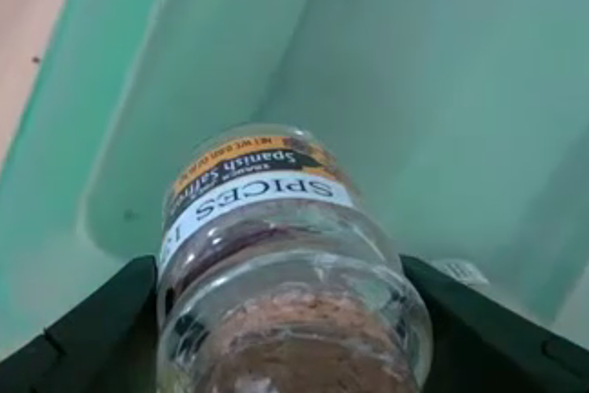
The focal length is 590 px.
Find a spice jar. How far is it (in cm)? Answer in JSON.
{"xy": [295, 319], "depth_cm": 7.1}
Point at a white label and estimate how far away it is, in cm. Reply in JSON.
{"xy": [279, 184], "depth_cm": 9.3}
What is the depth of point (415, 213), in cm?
20.0
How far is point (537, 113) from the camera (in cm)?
19.0
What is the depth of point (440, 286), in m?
0.090
